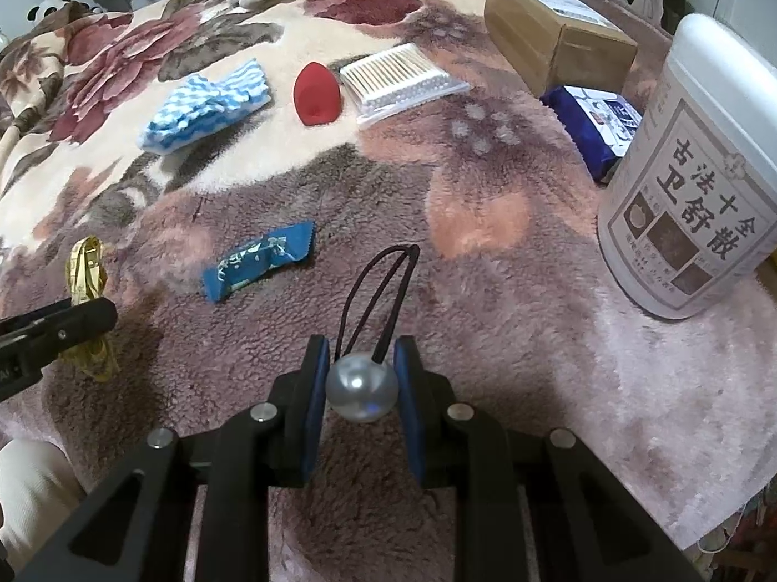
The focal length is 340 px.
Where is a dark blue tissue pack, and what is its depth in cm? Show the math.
Location: (289, 245)
Endpoints: (251, 241), (266, 272)
Apparent span = √((266 − 251)² + (272 − 241)²) = 34 px
Actual span ≈ 2.1 cm
Distance from the camera = focal length × actual span ÷ apparent span = 340 × 2.1 ÷ 34 = 21.0 cm
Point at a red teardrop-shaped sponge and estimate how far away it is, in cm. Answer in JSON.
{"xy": [317, 92], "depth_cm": 24.3}
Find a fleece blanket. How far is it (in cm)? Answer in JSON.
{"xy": [515, 307], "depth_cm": 14.9}
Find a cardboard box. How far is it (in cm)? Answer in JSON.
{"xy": [551, 37], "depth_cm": 18.7}
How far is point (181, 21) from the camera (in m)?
0.535
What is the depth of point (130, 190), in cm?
25.7
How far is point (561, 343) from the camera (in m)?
0.135
